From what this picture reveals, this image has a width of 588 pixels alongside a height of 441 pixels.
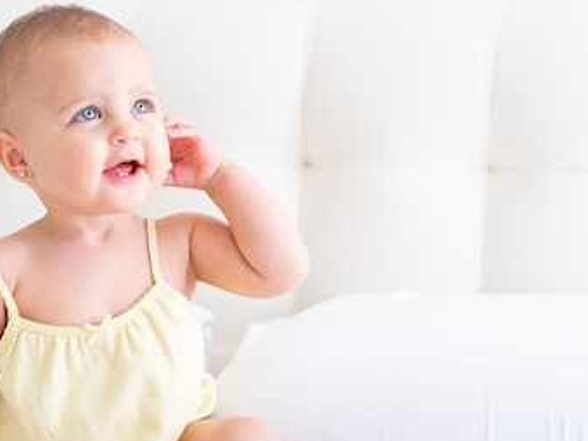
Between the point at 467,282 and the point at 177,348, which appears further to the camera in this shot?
the point at 467,282

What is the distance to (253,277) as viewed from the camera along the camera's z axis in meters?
1.32

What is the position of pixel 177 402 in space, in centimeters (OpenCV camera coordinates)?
(-12, 18, 125)

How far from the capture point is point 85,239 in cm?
130

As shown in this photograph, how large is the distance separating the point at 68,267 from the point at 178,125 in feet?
0.61

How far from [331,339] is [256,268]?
0.13 m

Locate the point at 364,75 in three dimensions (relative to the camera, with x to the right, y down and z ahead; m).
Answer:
(0.09, -0.19, 1.68)

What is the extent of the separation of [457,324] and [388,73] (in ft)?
1.42

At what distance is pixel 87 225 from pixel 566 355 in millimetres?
515

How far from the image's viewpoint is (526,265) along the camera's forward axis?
1.64m

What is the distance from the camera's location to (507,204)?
65.7 inches

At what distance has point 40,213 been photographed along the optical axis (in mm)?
1755

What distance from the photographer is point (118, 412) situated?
1.22 meters

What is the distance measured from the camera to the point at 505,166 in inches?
66.3

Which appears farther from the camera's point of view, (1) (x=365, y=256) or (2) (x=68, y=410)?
(1) (x=365, y=256)

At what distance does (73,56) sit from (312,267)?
58 centimetres

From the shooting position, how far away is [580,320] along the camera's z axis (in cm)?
136

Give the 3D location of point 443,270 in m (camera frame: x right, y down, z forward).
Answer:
(0.20, 0.07, 1.65)

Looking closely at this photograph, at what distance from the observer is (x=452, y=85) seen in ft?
5.45

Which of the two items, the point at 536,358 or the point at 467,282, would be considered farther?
the point at 467,282

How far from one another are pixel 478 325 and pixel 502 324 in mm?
26
